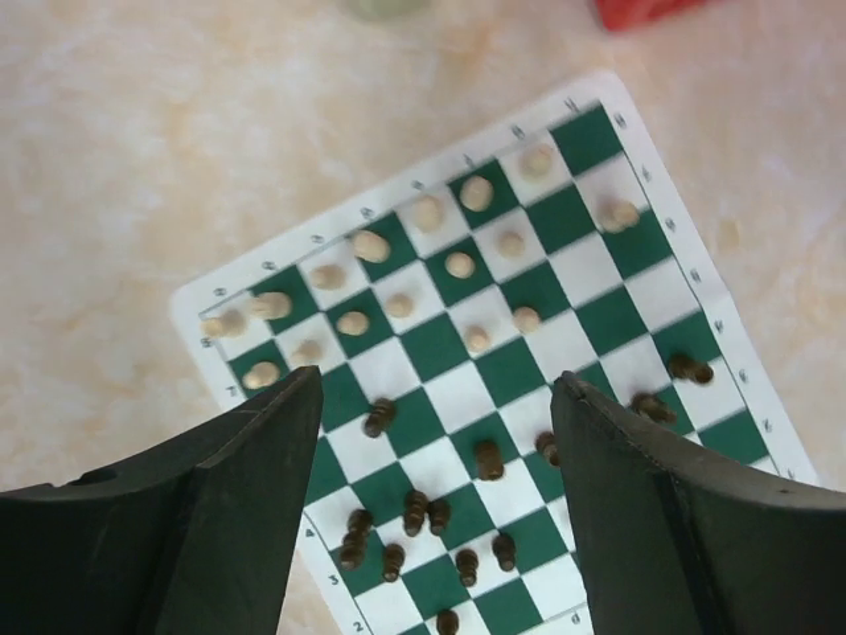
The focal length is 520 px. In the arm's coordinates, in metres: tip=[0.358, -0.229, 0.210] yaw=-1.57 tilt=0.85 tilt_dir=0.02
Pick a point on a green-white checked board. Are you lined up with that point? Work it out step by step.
Green-white checked board: at (624, 300)
Going straight down, the gripper lands at: (442, 342)
Error right in the image ≈ 0.119 m
Error up in the image ≈ 0.027 m
Image right, in the arm's axes = (cos(yaw), sin(yaw)) = (cos(-1.57), sin(-1.57)) = (0.001, -1.000)
Image up, in the arm's axes = (-sin(yaw), cos(yaw)) = (1.000, 0.001)
Move = error right · image right + error up · image up = 0.119 · (0.001, -1.000) + 0.027 · (1.000, 0.001) = (0.027, -0.119) m
Target = tip + move = (0.358, -0.229) + (0.027, -0.119) = (0.385, -0.348) m
Distance to move = √(0.027² + (-0.119)²) = 0.122 m
Lined up (within 0.02 m)? 0.122 ≥ 0.02, so no
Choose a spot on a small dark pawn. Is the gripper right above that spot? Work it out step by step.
Small dark pawn: at (648, 404)
Going straight down, the gripper lands at: (442, 342)
Error right in the image ≈ 0.129 m
Error up in the image ≈ -0.038 m
Image right, in the arm's axes = (cos(yaw), sin(yaw)) = (cos(-1.57), sin(-1.57)) = (0.001, -1.000)
Image up, in the arm's axes = (-sin(yaw), cos(yaw)) = (1.000, 0.001)
Move = error right · image right + error up · image up = 0.129 · (0.001, -1.000) + (-0.038) · (1.000, 0.001) = (-0.038, -0.129) m
Target = tip + move = (0.358, -0.229) + (-0.038, -0.129) = (0.320, -0.358) m
Distance to move = √((-0.038)² + (-0.129)²) = 0.134 m
Lined up (within 0.02 m)? 0.134 ≥ 0.02, so no
